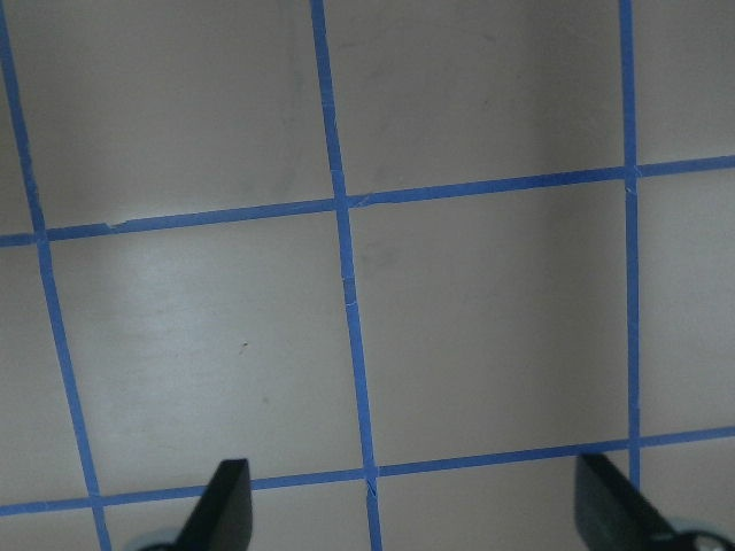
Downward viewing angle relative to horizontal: 80 degrees
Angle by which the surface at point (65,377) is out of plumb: 90 degrees
